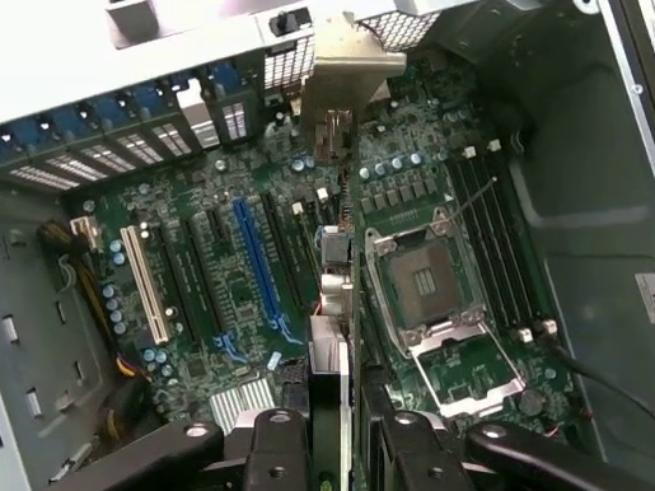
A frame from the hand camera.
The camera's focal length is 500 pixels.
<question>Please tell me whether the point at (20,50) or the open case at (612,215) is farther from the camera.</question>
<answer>point at (20,50)</answer>
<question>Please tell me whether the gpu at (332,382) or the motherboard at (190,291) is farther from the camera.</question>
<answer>motherboard</answer>
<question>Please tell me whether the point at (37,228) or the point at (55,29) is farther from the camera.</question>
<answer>point at (55,29)</answer>
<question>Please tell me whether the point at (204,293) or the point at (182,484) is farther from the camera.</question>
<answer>point at (204,293)</answer>
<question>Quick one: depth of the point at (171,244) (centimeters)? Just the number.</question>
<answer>36.0</answer>
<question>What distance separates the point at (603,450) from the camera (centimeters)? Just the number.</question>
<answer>39.4</answer>
